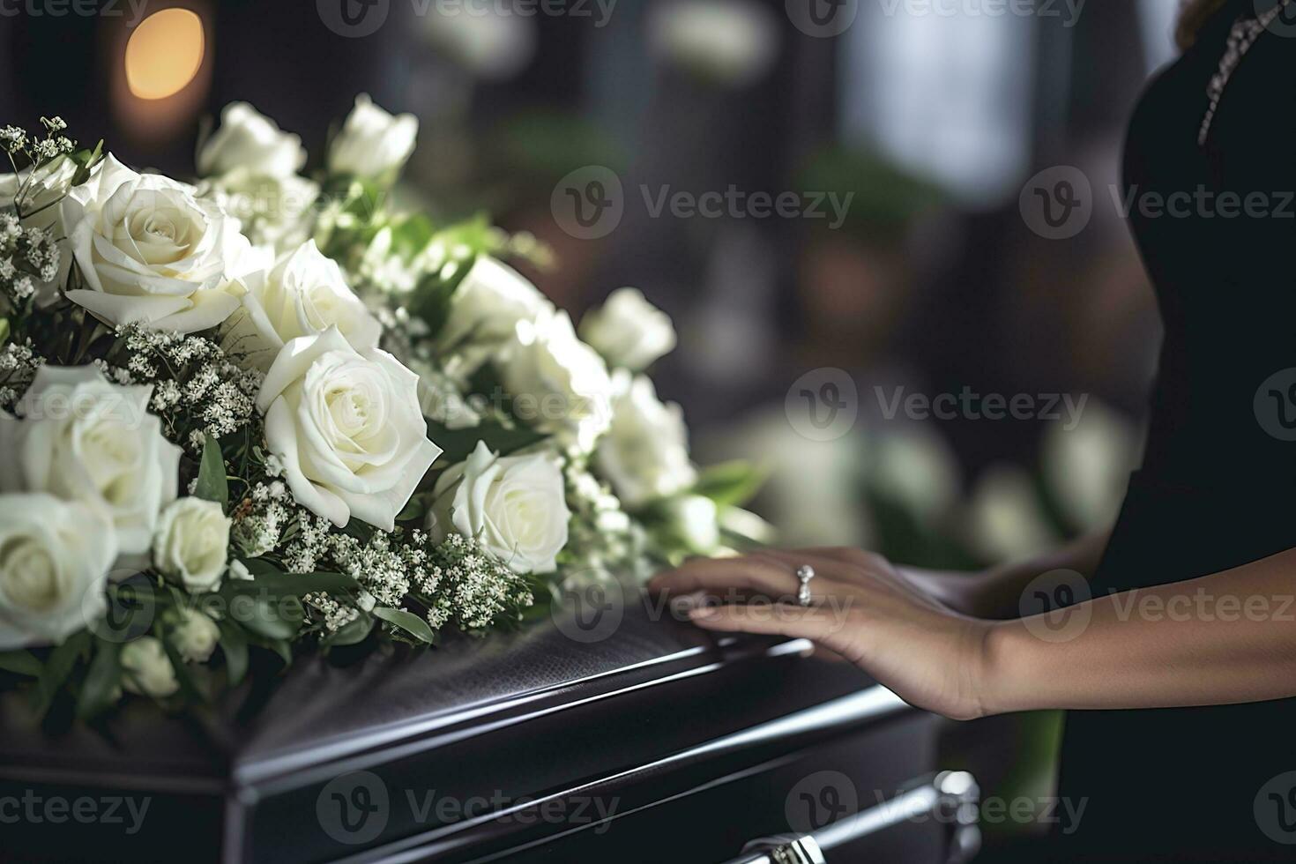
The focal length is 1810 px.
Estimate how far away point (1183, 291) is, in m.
1.042
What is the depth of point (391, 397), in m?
0.835
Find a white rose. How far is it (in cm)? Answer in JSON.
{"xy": [345, 428], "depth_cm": 82.6}
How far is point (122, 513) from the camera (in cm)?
76.6
